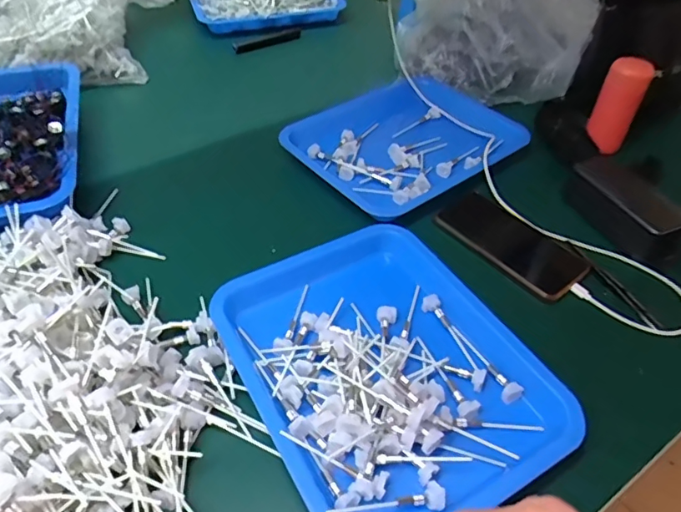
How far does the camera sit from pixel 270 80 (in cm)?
92.8

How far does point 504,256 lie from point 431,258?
0.121 meters

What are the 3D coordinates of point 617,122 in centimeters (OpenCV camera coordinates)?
(38.8, -18.7, 72.4)

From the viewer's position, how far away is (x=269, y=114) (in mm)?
945

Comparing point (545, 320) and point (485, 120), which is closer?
point (545, 320)

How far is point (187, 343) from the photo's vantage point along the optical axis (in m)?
0.478

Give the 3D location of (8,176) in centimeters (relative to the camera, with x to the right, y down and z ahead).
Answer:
(-36.3, -8.7, 57.4)

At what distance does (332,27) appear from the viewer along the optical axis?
3.336 feet

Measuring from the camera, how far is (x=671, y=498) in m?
1.141

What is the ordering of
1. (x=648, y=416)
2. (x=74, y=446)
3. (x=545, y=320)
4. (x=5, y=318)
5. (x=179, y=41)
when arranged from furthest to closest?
(x=179, y=41), (x=545, y=320), (x=648, y=416), (x=5, y=318), (x=74, y=446)

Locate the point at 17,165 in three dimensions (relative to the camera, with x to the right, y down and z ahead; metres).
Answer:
(-0.366, -0.102, 0.594)

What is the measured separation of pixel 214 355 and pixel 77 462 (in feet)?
0.423

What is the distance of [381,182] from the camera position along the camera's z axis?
25.66 inches

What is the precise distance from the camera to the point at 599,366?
50.1 centimetres

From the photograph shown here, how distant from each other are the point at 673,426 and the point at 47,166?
693 millimetres

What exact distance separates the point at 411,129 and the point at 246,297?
399 millimetres

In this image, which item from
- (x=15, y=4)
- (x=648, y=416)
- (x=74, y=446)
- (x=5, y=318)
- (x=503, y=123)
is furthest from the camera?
(x=15, y=4)

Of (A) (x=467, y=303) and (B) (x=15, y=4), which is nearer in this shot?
(A) (x=467, y=303)

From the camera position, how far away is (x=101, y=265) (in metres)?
0.553

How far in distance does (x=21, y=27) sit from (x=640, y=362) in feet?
3.105

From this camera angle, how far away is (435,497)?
1.241 ft

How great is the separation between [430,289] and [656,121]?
557 mm

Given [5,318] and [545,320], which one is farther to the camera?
[545,320]
